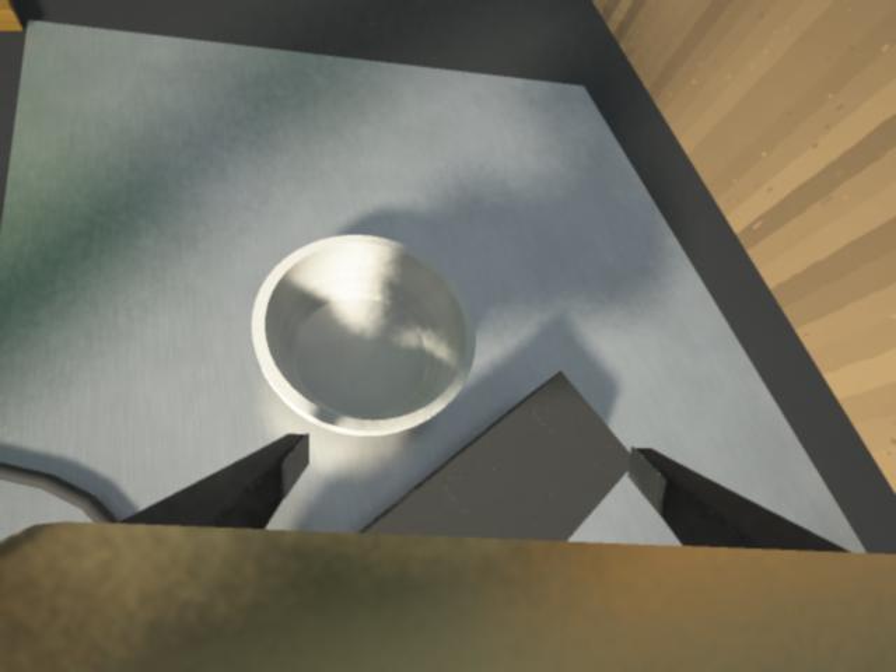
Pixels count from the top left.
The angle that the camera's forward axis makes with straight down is 33 degrees.
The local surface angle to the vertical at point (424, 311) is 27 degrees.
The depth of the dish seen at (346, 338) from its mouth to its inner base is 3.1 centimetres.
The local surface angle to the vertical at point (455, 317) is 10 degrees.
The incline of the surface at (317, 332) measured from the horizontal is 0 degrees.
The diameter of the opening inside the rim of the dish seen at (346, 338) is 8.6 centimetres.
